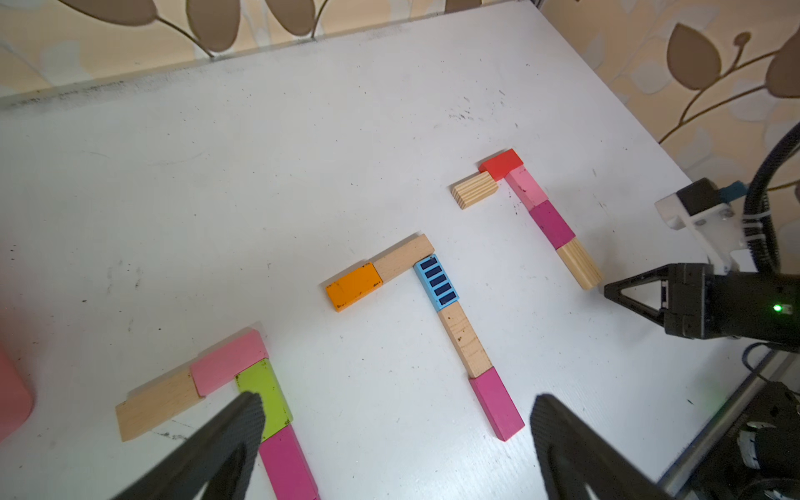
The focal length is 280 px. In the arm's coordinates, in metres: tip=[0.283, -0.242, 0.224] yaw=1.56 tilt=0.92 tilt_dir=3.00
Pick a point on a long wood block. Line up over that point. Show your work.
Long wood block: at (468, 346)
Spot straight below the gripper: (363, 395)
Error right in the image ≈ 0.110 m
Error up in the image ≈ 0.044 m
Image right, in the arm's axes = (cos(yaw), sin(yaw)) = (cos(1.56), sin(1.56)) = (0.011, 1.000)
Image up, in the arm's axes = (-sin(yaw), cos(yaw)) = (-1.000, 0.011)
Move = error right * image right + error up * image up = 0.110 * (0.011, 1.000) + 0.044 * (-1.000, 0.011) = (-0.043, 0.110) m
Target = tip + move = (0.283, -0.242) + (-0.043, 0.110) = (0.240, -0.132) m
Length of the move = sqrt((-0.043)^2 + 0.110^2) = 0.118 m
Lined up already (within 0.02 m)? 0.118 >= 0.02, so no
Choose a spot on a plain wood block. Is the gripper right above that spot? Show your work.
Plain wood block: at (171, 396)
Spot straight below the gripper: (363, 395)
Error right in the image ≈ -0.169 m
Error up in the image ≈ -0.001 m
Image right, in the arm's axes = (cos(yaw), sin(yaw)) = (cos(1.56), sin(1.56)) = (0.011, 1.000)
Image up, in the arm's axes = (-sin(yaw), cos(yaw)) = (-1.000, 0.011)
Move = error right * image right + error up * image up = -0.169 * (0.011, 1.000) + (-0.001) * (-1.000, 0.011) = (-0.001, -0.169) m
Target = tip + move = (0.283, -0.242) + (-0.001, -0.169) = (0.282, -0.411) m
Length of the move = sqrt((-0.001)^2 + (-0.169)^2) = 0.169 m
Lined up (within 0.02 m)? 0.169 >= 0.02, so no
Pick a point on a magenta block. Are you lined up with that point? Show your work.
Magenta block: at (501, 412)
Spot straight below the gripper: (363, 395)
Error right in the image ≈ 0.139 m
Error up in the image ≈ -0.014 m
Image right, in the arm's axes = (cos(yaw), sin(yaw)) = (cos(1.56), sin(1.56)) = (0.011, 1.000)
Image up, in the arm's axes = (-sin(yaw), cos(yaw)) = (-1.000, 0.011)
Move = error right * image right + error up * image up = 0.139 * (0.011, 1.000) + (-0.014) * (-1.000, 0.011) = (0.016, 0.139) m
Target = tip + move = (0.283, -0.242) + (0.016, 0.139) = (0.299, -0.103) m
Length of the move = sqrt(0.016^2 + 0.139^2) = 0.140 m
Lined up (within 0.02 m)? 0.140 >= 0.02, so no
